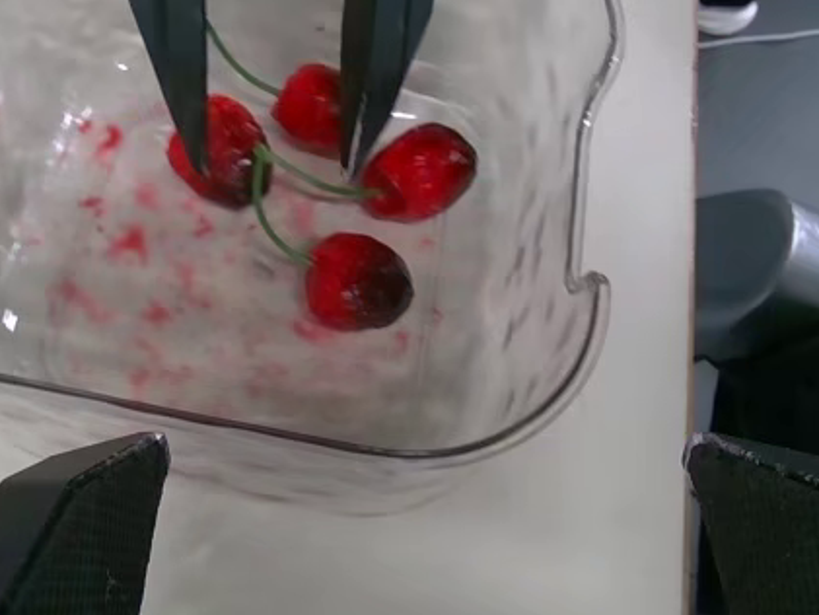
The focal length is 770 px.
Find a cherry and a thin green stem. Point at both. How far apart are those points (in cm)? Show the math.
Cherry: at (423, 172), depth ≈ 22.2 cm
Thin green stem: at (267, 88), depth ≈ 24.4 cm
Difference across the image ≈ 5.8 cm
Depth difference = 24.4 - 22.2 = 2.2 cm
Distance = √(difference across the image² + depth difference²) = √(5.8² + 2.2²) = 6.2 cm
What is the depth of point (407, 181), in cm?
22.3
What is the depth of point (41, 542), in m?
0.066
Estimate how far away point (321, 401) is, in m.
0.212
